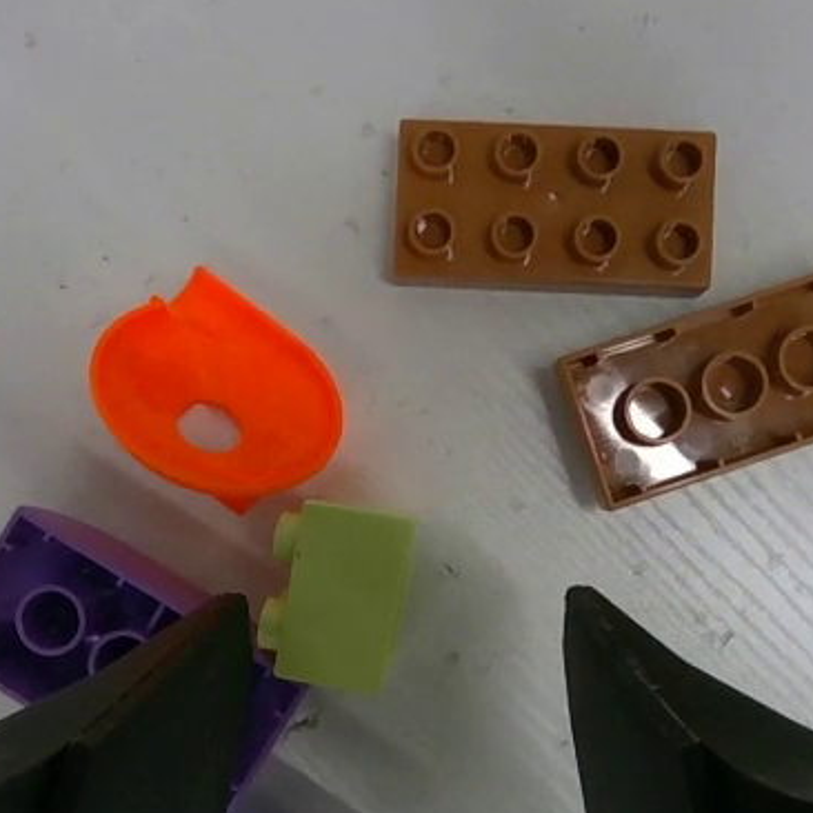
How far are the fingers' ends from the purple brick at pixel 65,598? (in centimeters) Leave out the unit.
7

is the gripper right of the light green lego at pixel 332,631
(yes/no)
yes

